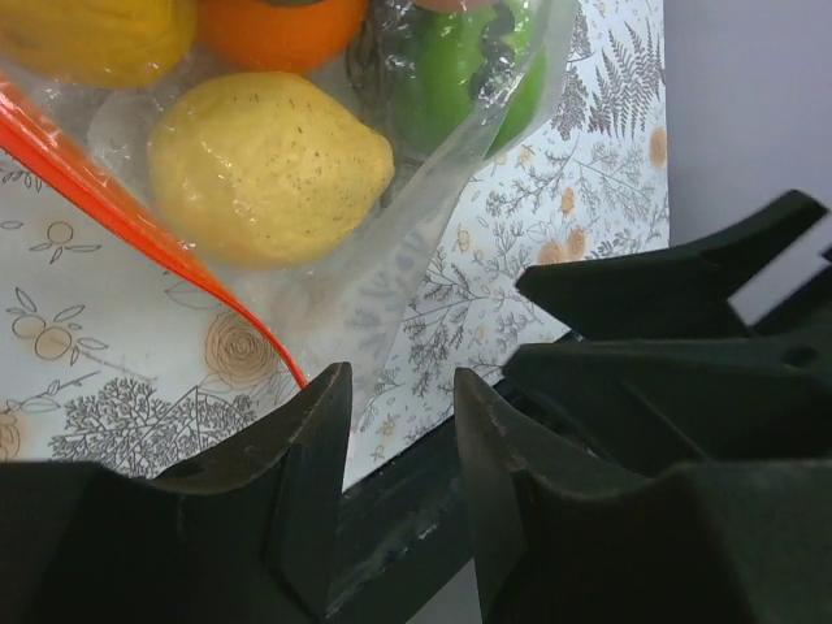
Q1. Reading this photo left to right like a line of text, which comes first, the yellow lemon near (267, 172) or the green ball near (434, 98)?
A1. the yellow lemon

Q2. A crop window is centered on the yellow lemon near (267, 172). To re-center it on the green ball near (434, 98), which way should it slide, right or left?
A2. right

